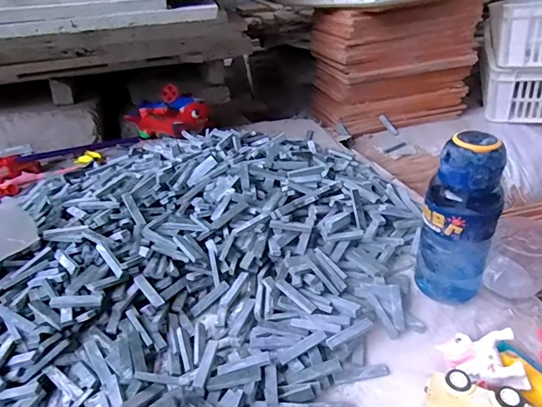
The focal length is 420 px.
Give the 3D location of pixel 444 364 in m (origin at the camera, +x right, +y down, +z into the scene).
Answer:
(0.206, 0.192, 0.504)

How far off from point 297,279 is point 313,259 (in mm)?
39

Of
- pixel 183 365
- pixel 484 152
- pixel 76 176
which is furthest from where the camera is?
pixel 76 176

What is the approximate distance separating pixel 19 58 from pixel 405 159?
86.8cm

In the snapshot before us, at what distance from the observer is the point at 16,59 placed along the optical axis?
0.867 meters

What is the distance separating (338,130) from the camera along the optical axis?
3.573 ft

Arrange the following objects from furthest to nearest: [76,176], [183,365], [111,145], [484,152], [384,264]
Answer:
[111,145] → [76,176] → [384,264] → [183,365] → [484,152]

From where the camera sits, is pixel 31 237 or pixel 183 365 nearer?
pixel 183 365

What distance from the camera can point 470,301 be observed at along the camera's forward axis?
0.579 m

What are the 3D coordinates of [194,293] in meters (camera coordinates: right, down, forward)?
(-0.113, 0.133, 0.630)

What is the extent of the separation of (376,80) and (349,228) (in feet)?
1.663

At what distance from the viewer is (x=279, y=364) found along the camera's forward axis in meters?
0.515

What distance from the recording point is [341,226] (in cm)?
66.6

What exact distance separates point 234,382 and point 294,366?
0.248ft

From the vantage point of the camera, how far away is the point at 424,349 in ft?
1.732

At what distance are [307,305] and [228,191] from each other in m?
0.230

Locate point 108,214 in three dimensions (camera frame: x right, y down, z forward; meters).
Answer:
(-0.262, 0.018, 0.683)

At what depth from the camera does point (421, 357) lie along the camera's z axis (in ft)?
1.705

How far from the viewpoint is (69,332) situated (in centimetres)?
54.1

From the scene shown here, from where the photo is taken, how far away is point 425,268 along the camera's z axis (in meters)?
0.571

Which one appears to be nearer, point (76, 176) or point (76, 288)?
point (76, 288)

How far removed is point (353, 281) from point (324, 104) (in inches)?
26.21

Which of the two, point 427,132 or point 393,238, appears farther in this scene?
point 427,132
